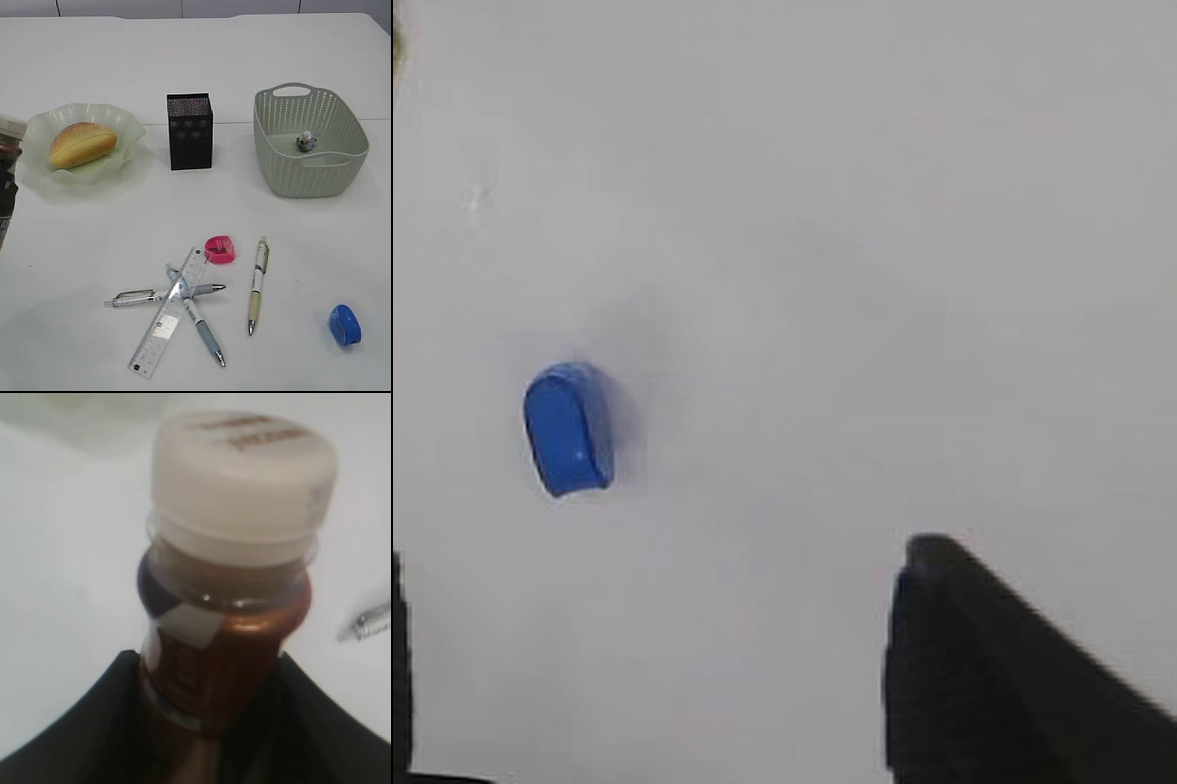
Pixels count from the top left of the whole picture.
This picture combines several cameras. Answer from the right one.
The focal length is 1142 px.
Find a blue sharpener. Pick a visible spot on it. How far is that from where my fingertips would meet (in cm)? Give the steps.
Where the fingertips would meet: pixel (640, 573), depth ≈ 12.1 cm
Blue sharpener: pixel (568, 430), depth ≈ 33.6 cm
Forward = object depth − fingertip depth = 33.6 − 12.1 = 21.5 cm
Right of the fingertips ≈ -2.3 cm
Down from the fingertips ≈ 0.3 cm
Straight-line distance = √(forward² + right² + down²) = √(21.5² + (-2.3)² + 0.3²) = 21.6 cm
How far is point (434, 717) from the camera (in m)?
0.380
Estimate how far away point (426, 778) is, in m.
0.390
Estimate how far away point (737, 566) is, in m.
0.363
